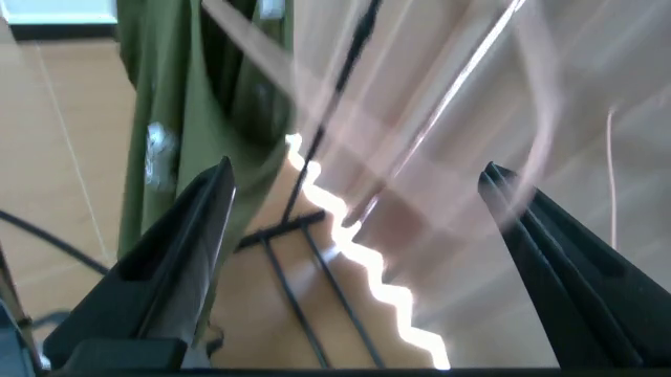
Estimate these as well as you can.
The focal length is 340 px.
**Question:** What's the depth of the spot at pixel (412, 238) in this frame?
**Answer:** About 105.6 centimeters

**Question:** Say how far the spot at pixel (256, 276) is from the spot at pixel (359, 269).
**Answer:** About 35.7 centimeters

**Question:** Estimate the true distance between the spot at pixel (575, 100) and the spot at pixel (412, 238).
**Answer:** About 58.2 centimeters

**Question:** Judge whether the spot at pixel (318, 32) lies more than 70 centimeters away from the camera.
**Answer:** Yes

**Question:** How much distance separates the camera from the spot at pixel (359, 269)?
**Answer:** About 121.6 centimeters

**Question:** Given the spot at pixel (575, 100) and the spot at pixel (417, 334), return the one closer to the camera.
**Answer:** The spot at pixel (575, 100)

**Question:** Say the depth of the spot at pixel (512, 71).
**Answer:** About 65.2 centimeters

